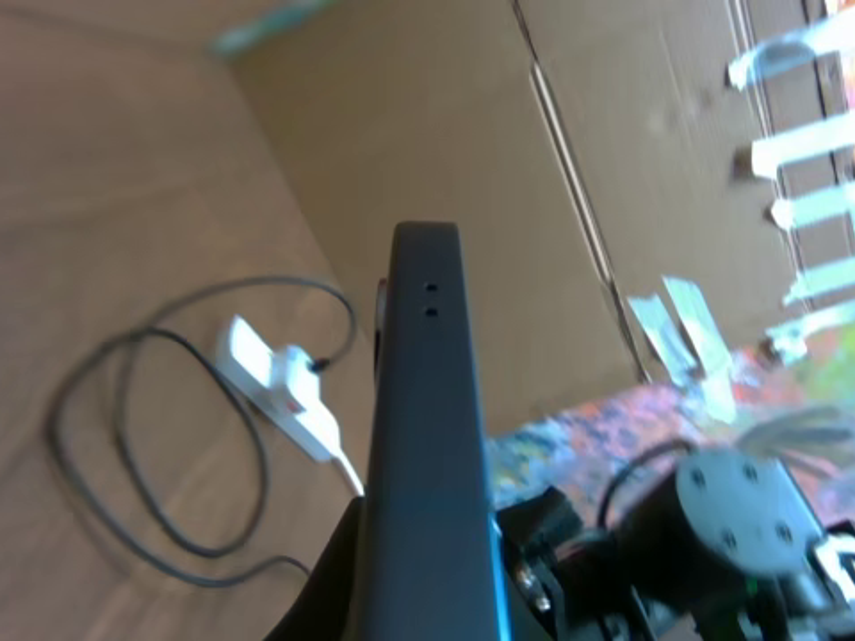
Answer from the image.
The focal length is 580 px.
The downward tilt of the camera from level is 10 degrees.
